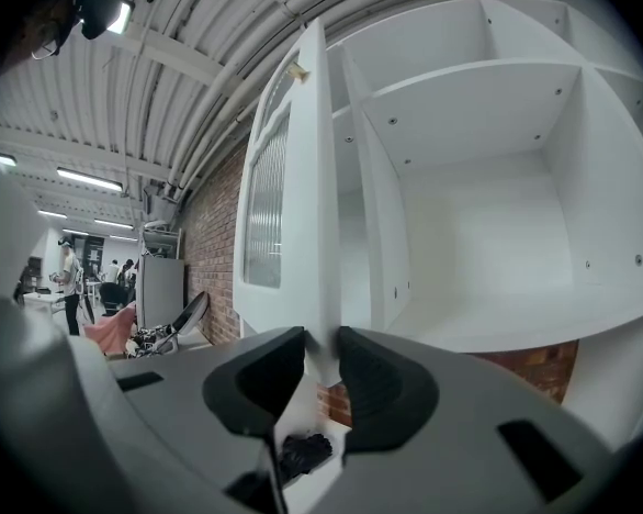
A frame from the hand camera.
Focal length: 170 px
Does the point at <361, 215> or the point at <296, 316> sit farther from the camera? point at <361, 215>
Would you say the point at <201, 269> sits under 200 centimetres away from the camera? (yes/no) Yes.
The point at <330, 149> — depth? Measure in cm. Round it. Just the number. 12
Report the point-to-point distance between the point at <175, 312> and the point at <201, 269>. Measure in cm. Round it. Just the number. 85
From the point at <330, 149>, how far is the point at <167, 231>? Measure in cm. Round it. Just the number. 308
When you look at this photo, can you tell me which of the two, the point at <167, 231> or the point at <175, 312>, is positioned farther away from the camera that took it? point at <167, 231>
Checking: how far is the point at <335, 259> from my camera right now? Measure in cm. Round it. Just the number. 12
